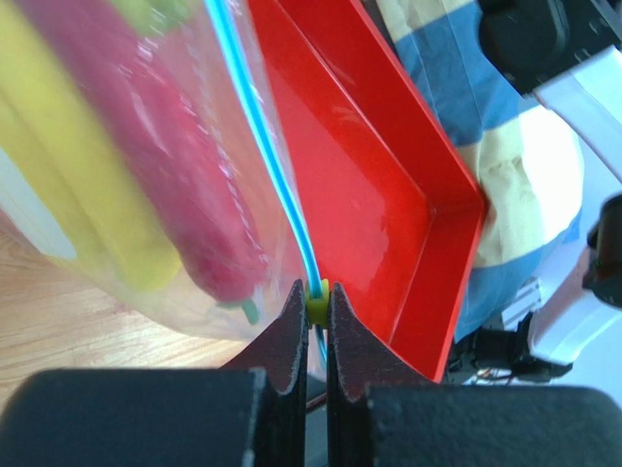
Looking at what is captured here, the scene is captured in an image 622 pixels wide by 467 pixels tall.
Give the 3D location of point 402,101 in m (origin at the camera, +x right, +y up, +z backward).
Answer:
(0.110, 0.160, -0.507)

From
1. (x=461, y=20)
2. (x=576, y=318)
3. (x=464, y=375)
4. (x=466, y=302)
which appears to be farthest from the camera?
(x=464, y=375)

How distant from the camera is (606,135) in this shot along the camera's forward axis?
10.39 inches

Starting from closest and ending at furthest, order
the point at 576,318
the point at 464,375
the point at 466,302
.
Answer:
1. the point at 576,318
2. the point at 466,302
3. the point at 464,375

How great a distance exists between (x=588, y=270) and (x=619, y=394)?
578 millimetres

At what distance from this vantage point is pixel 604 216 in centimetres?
37.2

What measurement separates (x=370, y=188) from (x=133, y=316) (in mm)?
324

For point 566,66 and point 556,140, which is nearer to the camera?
point 566,66

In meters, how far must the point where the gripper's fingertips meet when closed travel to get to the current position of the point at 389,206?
0.432

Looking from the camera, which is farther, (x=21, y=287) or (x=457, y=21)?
(x=457, y=21)

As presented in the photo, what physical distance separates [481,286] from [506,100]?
251 millimetres

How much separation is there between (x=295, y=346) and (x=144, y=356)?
28.9 centimetres

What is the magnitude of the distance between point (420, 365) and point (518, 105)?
0.364 meters

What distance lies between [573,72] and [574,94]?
0.055 feet

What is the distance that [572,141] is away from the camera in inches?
25.02

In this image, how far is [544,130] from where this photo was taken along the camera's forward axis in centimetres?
58.5

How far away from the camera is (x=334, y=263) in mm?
484

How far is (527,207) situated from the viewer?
57.4 centimetres

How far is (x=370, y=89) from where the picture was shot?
51.0cm

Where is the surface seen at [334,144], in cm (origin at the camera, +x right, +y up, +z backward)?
(2.8, 10.7, -50.6)

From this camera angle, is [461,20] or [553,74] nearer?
[553,74]

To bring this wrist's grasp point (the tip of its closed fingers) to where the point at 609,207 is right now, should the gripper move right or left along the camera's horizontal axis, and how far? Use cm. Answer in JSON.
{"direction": "right", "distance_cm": 26.6}

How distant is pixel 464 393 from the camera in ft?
0.105

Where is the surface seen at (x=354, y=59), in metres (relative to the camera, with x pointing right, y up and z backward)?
(0.050, 0.201, -0.487)

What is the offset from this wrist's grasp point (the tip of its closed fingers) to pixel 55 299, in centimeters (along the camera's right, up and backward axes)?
(-18.5, -2.7, -15.3)

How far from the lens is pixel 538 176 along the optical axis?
0.587 metres

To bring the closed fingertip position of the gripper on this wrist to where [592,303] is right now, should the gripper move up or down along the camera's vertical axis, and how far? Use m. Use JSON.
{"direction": "down", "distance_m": 0.051}
